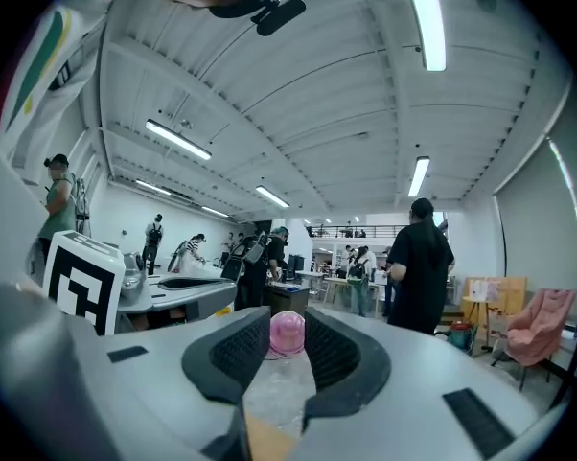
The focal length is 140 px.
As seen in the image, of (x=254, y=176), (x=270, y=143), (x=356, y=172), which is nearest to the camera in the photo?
(x=270, y=143)

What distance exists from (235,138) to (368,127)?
6.675 feet

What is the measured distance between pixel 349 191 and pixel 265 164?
205.3 cm

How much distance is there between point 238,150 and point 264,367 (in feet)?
10.398

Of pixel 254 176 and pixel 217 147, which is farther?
pixel 254 176

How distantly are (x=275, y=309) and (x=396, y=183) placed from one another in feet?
10.554

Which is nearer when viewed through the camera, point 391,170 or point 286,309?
point 286,309

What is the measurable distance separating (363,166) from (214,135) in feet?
8.795

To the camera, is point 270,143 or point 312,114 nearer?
point 312,114

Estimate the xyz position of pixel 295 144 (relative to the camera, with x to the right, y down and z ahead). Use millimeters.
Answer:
(118, -1399, 2156)

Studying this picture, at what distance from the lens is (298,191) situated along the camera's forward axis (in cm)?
370.5

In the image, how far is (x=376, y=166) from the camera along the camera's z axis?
7.579 ft

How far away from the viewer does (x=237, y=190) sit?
383.0cm

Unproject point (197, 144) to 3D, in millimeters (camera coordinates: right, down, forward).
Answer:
(-1666, -1611, 2204)

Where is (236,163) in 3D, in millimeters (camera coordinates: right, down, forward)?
(-1084, -1406, 2779)

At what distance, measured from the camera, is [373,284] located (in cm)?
286.3

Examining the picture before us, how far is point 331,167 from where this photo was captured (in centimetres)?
260.3

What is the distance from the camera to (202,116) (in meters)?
1.634

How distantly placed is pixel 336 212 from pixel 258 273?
3495 millimetres

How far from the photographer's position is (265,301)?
1.540 m

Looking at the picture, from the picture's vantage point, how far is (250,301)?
4.625 ft

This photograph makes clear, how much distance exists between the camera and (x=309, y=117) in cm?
163.8

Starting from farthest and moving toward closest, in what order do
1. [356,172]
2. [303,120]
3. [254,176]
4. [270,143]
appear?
[254,176], [356,172], [270,143], [303,120]
